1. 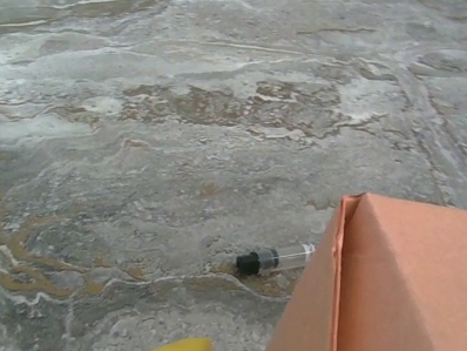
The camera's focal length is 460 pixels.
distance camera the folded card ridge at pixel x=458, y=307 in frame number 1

~7.1 centimetres

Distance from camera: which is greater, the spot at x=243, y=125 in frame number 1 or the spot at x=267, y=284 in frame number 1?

the spot at x=243, y=125 in frame number 1

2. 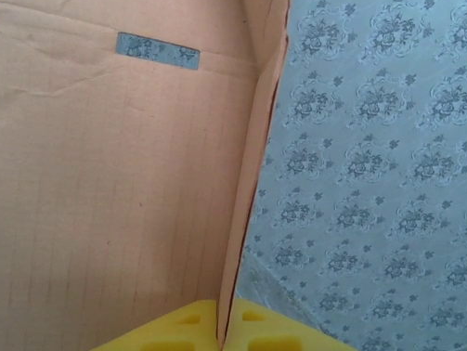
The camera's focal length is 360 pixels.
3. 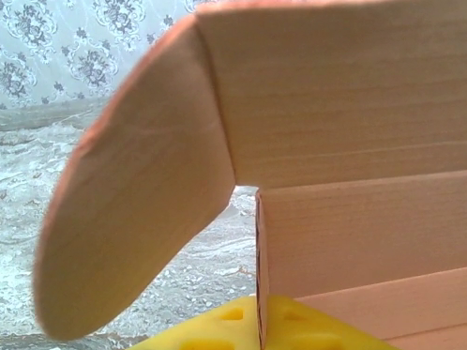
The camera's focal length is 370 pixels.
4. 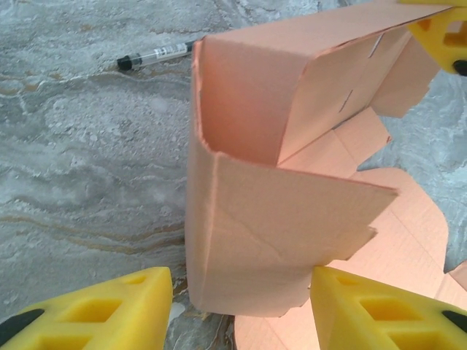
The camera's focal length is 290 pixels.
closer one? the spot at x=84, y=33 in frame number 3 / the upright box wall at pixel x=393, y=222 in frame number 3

the upright box wall at pixel x=393, y=222 in frame number 3

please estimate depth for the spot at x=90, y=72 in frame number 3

~52.8 centimetres

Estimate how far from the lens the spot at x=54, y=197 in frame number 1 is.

~17.9 centimetres

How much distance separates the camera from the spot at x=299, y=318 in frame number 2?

~59.3 centimetres

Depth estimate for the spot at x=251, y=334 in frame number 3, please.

~7.0 centimetres

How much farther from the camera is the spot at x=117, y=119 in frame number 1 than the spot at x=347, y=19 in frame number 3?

16.4 centimetres

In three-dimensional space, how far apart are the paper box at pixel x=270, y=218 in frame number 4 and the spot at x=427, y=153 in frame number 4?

~29.4 centimetres

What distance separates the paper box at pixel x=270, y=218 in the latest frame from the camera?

~7.2 centimetres

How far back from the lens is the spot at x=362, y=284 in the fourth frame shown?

~7.5 centimetres

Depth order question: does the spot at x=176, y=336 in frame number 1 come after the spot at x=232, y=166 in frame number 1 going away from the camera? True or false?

false

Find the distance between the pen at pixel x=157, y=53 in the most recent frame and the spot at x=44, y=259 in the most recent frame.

~14.5 centimetres

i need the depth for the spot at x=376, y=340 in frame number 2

~64.4 centimetres

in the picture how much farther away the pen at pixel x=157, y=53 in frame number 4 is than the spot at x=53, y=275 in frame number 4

~7.3 centimetres

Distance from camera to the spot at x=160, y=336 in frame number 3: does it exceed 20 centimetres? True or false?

false

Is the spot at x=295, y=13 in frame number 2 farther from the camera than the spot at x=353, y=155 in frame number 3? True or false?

true

